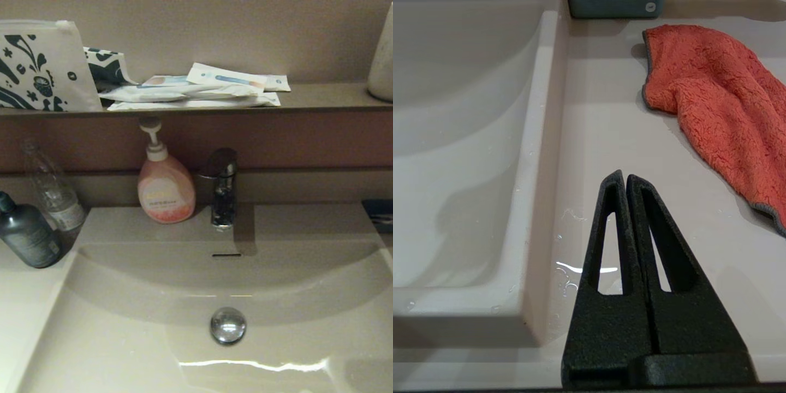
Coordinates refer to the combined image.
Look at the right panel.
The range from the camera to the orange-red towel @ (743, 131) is 30 cm.
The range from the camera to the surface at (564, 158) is 31 cm.
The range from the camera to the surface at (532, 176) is 24 cm.
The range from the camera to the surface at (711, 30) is 35 cm.
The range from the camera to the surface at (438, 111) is 41 cm.
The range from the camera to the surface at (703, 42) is 34 cm.
